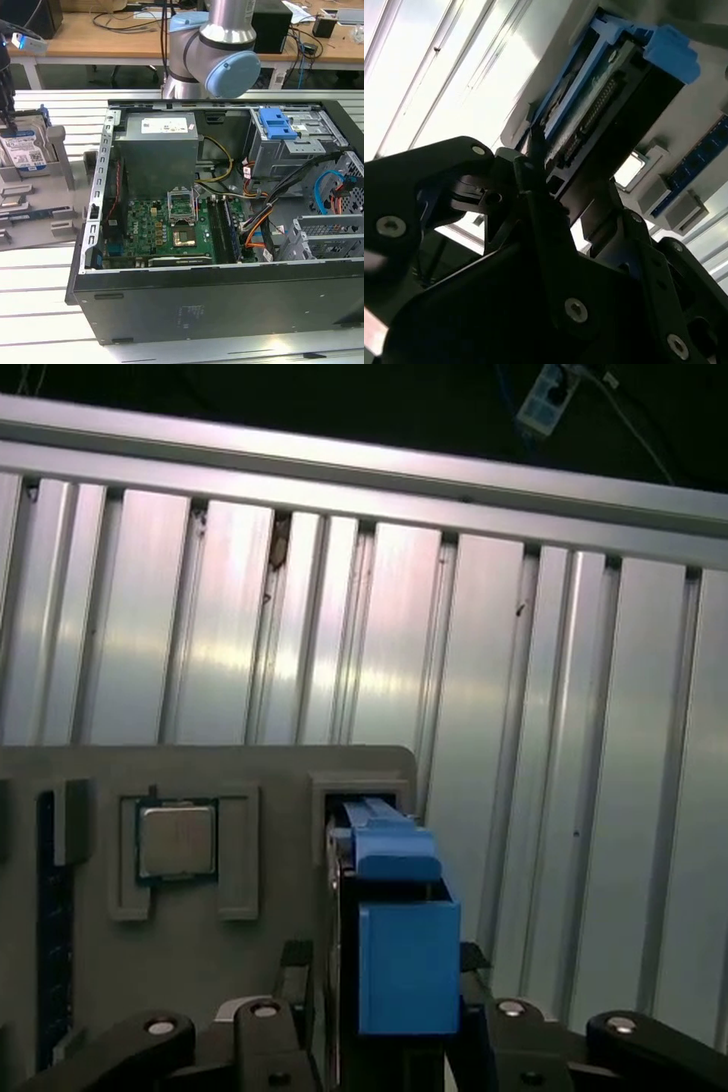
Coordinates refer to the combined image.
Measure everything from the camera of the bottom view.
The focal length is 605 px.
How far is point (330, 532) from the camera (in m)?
0.285
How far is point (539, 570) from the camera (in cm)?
28.8
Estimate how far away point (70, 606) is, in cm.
28.1
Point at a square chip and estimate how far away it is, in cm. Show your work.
Location: (178, 839)
Endpoints: (178, 803), (178, 879)
Span in the image = 879 - 803 = 76 px
Actual span: about 3.3 cm
Distance = focal length * actual span / span in the image = 605 * 3.3 / 76 = 26.3 cm
